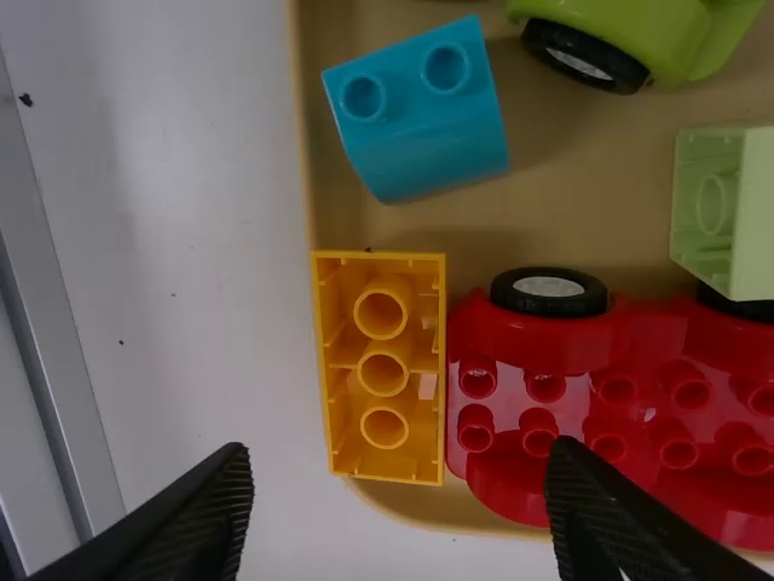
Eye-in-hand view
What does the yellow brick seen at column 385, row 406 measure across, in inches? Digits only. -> 1.3
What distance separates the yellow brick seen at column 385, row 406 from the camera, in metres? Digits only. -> 0.123
